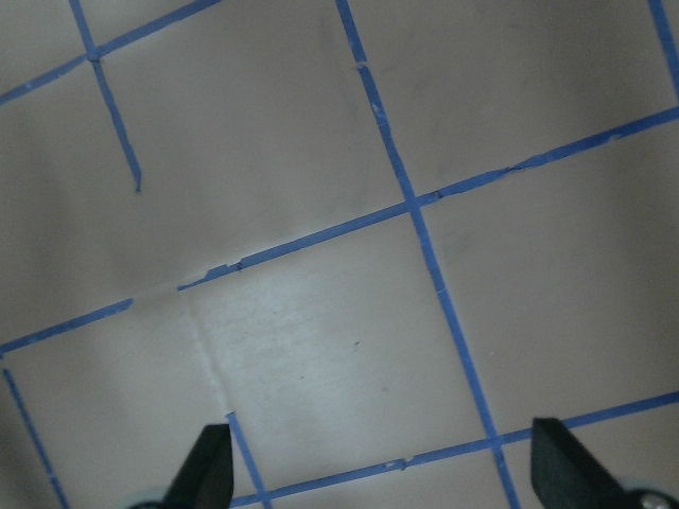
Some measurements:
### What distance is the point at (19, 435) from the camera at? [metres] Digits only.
0.560

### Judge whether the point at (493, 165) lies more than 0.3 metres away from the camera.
yes

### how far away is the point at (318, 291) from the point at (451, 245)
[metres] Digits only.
0.133

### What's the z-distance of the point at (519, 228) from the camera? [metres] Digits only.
0.439

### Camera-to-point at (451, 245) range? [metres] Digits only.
0.451

